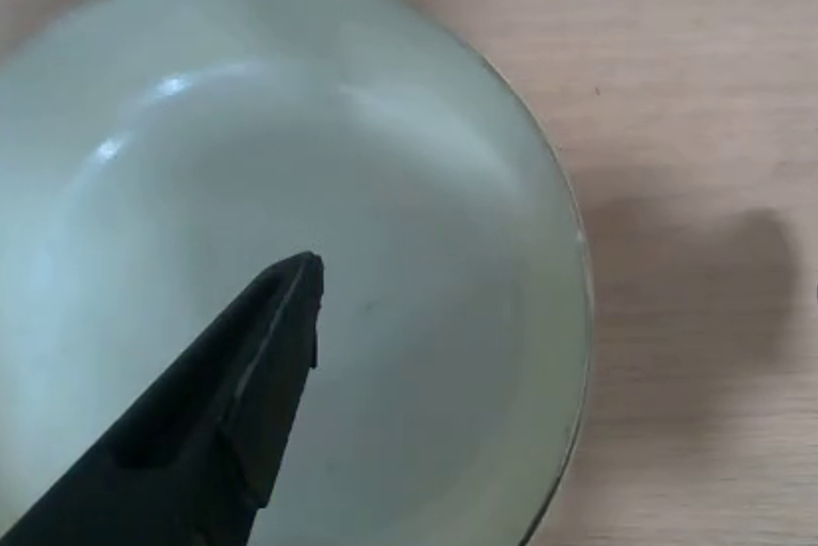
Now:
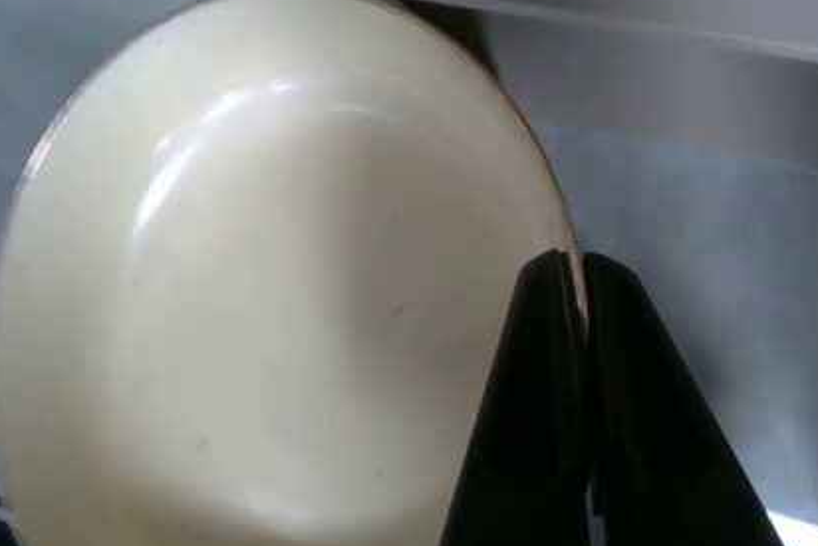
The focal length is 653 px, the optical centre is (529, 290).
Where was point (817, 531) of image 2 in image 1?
out of view
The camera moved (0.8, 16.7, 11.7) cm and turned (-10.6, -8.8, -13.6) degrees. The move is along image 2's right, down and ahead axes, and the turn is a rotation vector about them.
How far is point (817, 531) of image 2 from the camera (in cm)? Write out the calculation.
Match in image 1: out of view, so can't triangulate
Depth by eye ≈ 77.2 cm
